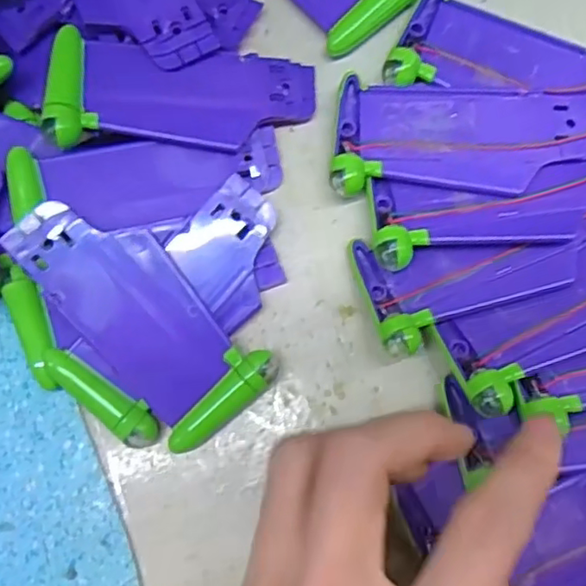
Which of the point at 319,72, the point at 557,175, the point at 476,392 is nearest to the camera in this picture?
the point at 476,392

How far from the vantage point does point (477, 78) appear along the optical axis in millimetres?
218

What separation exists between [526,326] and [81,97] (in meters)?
0.165

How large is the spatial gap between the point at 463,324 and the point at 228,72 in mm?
120

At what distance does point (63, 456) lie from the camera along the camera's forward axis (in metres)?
0.210

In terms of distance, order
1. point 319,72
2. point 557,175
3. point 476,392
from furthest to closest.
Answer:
point 319,72
point 557,175
point 476,392

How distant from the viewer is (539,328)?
195 millimetres

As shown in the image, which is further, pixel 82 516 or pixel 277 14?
pixel 277 14

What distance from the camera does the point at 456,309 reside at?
202mm

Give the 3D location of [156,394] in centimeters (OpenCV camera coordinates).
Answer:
(-4.5, 3.3, 20.3)

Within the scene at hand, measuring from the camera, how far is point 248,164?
0.715 ft

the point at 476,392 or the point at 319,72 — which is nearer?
the point at 476,392

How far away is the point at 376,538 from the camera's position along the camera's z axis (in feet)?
0.488

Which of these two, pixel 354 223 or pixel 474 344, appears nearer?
pixel 474 344

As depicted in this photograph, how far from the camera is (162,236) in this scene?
0.210 m

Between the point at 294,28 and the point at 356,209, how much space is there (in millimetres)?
74

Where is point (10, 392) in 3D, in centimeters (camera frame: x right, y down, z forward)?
(-9.8, 3.4, 21.6)

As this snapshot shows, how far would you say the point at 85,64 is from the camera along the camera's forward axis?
213mm

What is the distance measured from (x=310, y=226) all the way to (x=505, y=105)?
0.260 ft

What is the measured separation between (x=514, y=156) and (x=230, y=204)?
98mm

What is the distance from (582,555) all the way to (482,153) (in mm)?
133

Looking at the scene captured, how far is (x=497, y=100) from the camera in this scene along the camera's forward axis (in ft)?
0.698

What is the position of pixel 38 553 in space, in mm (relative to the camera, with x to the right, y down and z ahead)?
(-84, 86, 205)
